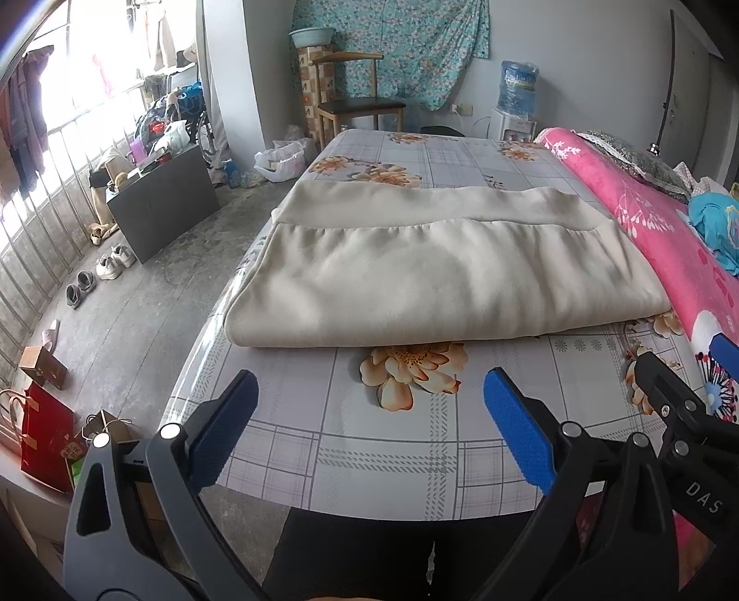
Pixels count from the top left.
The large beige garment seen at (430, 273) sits 24.0 centimeters from the camera.
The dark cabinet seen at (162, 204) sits 107.5 centimeters from the camera.
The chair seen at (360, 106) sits 125.9 centimeters from the camera.
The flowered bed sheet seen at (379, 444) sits 18.6 centimeters from the camera.
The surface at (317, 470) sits 17.3 centimeters from the camera.
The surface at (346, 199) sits 33.8 centimeters from the camera.
